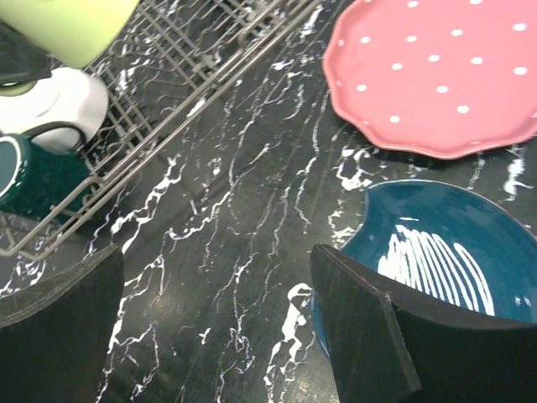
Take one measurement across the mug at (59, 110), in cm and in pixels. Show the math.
True size ≈ 13.5 cm
Edge pixels: (2, 131), (106, 94)
Size in pixels = √((106 - 2)² + (131 - 94)²) = 110 px
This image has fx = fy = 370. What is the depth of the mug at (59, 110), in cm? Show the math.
Depth = focal length × true size / size in pixels = 370 × 13.5 / 110 = 45.4 cm
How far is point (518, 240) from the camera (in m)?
0.244
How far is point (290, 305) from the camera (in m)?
0.319
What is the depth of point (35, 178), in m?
0.367
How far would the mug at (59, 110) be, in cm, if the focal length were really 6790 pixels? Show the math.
Depth = focal length × true size / size in pixels = 6790 × 13.5 / 110 = 833.3 cm
